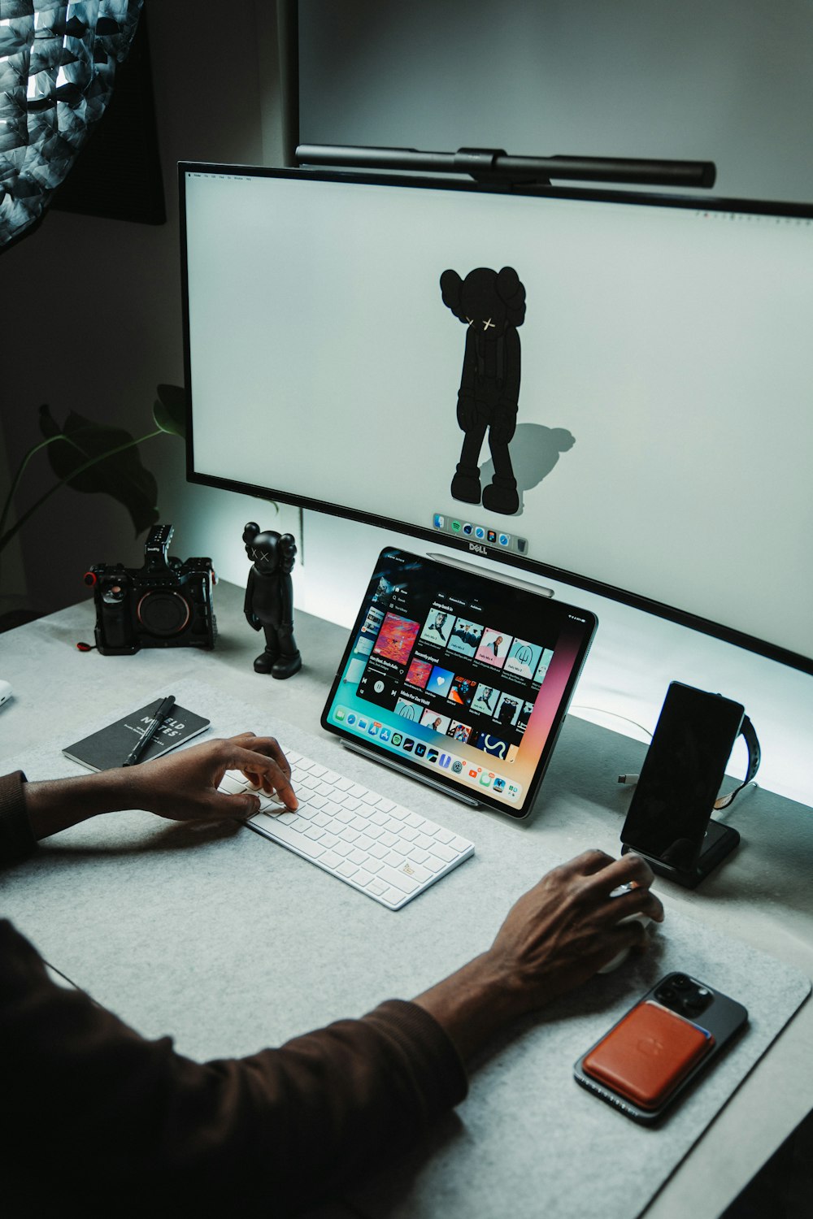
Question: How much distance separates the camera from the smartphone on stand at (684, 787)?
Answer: 1304 millimetres

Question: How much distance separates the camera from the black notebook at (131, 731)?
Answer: 1464 millimetres

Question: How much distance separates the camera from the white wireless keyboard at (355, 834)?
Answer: 1324 millimetres

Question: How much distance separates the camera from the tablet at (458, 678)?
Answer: 1423 millimetres

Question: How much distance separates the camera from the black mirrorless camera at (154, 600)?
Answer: 1629 millimetres

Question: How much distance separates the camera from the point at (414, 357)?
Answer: 1426 millimetres

